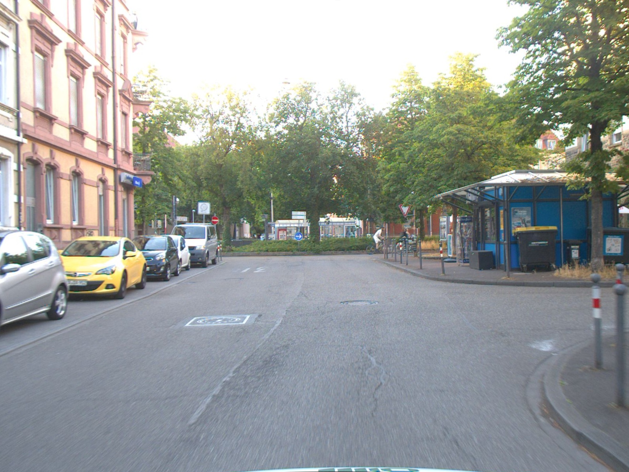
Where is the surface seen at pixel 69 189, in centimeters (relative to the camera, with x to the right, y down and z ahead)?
(-955, -172, 2512)

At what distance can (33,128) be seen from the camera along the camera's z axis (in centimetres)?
2178

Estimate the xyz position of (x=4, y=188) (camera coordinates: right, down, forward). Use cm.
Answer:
(-965, -140, 2007)

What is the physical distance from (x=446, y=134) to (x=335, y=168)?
1717 centimetres

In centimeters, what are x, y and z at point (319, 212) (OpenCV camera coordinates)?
(36, -168, 4863)

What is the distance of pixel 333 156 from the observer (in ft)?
143

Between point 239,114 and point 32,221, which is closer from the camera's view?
point 32,221

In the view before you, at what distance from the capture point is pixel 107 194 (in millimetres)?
30102

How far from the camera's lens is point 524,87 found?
746 inches

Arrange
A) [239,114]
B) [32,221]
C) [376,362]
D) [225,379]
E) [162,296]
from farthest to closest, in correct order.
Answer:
[239,114] > [32,221] > [162,296] > [376,362] > [225,379]

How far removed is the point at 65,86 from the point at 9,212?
6759 mm

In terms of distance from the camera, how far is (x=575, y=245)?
62.8 ft

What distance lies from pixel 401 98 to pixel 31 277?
4198cm

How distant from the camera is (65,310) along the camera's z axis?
12072mm

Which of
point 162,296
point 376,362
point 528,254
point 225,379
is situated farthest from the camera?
point 528,254

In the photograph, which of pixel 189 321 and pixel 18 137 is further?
pixel 18 137

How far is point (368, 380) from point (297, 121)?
42779 millimetres

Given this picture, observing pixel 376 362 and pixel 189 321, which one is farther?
pixel 189 321

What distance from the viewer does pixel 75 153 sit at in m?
25.3

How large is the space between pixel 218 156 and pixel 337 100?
32.3 feet

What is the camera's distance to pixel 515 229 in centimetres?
2020

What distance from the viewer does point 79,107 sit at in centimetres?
2676

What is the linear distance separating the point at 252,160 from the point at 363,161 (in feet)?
32.9
